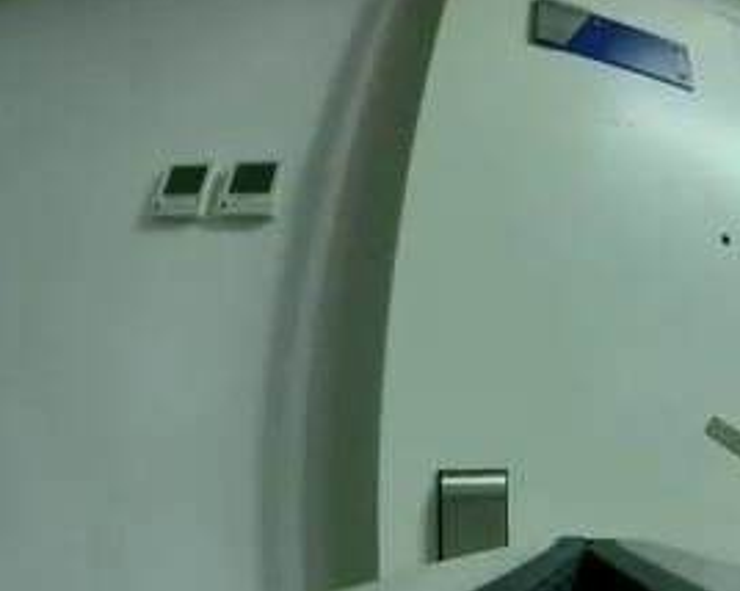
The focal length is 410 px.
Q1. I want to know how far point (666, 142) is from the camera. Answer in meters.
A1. around 0.470 m

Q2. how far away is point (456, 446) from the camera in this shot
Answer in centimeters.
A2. around 39.0 cm

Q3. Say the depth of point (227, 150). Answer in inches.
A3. around 25.4 in

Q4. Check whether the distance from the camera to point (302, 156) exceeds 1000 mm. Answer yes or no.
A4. no

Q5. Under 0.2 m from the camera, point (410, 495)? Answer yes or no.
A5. no

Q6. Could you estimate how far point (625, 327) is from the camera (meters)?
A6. around 0.402 m

